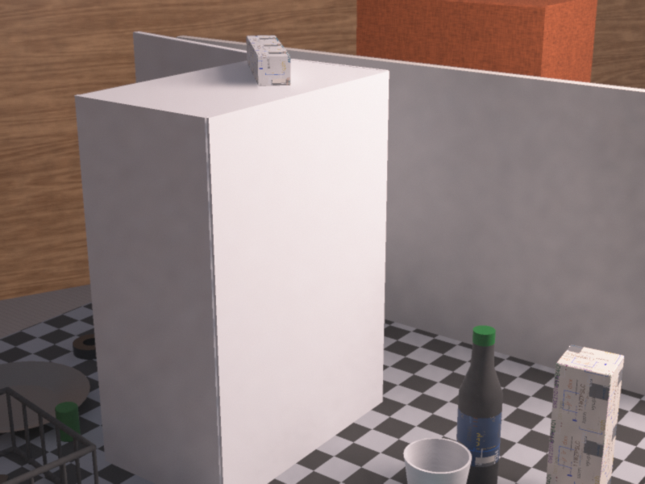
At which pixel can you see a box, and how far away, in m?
(268, 60), 1.345 m

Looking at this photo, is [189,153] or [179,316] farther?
[179,316]

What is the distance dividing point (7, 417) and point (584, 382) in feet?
2.908

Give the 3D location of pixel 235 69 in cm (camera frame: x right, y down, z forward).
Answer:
(-12.6, -25.1, 147.8)

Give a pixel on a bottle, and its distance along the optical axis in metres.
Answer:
[481,409], 1.354 metres

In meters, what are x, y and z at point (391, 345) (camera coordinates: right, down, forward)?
(0.125, 0.188, 1.842)

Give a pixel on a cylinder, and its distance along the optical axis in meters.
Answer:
(68, 418), 1.511 meters

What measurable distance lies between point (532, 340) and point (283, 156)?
0.683m

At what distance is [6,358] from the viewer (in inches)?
70.67

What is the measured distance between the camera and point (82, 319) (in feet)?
6.423

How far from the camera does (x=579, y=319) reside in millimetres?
1697

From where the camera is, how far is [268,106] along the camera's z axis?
49.49 inches

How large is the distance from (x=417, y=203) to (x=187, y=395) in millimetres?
675

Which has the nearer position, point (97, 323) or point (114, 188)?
point (114, 188)

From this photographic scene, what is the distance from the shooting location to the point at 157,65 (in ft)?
5.983

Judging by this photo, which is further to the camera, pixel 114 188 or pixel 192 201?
pixel 114 188

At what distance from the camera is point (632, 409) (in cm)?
161.7

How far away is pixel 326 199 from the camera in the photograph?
140.0 centimetres

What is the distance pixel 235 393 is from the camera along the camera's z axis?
4.319ft

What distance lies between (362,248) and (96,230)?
39.2 cm
